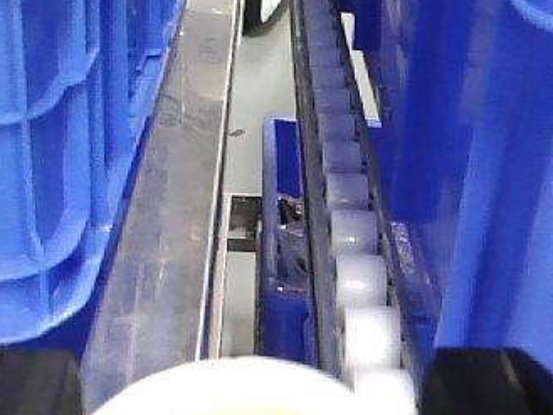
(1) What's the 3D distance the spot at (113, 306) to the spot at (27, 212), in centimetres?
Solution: Approximately 6.4 cm.
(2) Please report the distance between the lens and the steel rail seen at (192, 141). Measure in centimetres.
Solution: 44.0 cm from the camera.
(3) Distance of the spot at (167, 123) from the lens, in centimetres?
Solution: Somewhere near 45.1 cm.
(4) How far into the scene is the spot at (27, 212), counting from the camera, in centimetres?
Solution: The spot at (27, 212) sits about 26.9 cm away.
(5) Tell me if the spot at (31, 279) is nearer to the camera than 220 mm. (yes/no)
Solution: no
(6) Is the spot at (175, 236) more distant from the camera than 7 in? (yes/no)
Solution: yes
